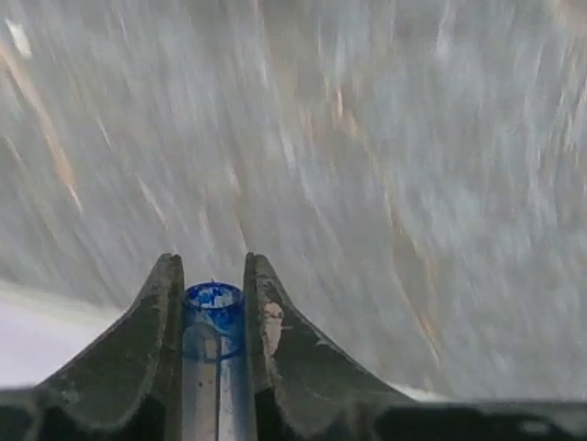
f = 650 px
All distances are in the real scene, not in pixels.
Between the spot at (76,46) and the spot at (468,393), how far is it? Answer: 27.1 cm.
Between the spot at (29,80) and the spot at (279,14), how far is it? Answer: 14.4 cm.
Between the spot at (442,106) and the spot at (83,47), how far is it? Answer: 16.8 cm.
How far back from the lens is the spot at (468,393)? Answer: 36.3 cm.
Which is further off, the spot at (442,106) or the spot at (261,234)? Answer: The spot at (261,234).
